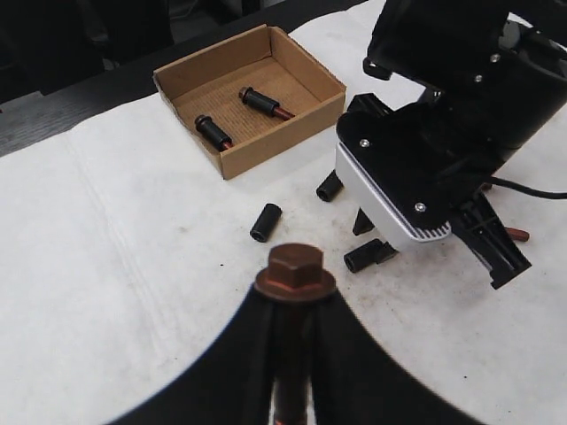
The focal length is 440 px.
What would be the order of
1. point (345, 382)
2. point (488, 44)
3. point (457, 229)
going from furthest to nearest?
point (457, 229)
point (488, 44)
point (345, 382)

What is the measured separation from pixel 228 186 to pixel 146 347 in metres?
0.167

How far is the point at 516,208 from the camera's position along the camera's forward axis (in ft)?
1.361

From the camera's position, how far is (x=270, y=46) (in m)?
0.547

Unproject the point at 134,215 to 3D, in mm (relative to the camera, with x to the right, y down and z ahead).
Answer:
(-143, 21, 420)

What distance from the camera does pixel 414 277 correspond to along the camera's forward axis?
37.6 centimetres

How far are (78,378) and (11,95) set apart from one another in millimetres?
1535

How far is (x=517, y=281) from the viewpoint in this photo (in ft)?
1.220

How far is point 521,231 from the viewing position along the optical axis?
39.0 centimetres

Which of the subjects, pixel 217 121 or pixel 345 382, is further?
pixel 217 121

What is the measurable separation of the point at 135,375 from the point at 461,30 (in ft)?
1.036

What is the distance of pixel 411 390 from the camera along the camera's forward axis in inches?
2.77

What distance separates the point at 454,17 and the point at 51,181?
40.6 cm

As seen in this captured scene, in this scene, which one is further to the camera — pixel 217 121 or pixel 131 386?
pixel 217 121

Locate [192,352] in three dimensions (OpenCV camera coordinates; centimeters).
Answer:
(-7.1, 12.4, 34.3)

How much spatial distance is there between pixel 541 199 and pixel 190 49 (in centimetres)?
44.3

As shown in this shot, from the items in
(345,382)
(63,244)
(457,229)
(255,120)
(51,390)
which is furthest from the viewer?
(255,120)

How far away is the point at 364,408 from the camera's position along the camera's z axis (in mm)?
64

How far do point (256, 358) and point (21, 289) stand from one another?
1.225 ft

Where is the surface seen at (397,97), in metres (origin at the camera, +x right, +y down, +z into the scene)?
(0.131, -0.111, 0.508)

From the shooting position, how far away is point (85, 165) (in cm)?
46.0

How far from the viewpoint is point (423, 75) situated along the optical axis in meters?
0.221

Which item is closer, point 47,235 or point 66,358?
point 66,358
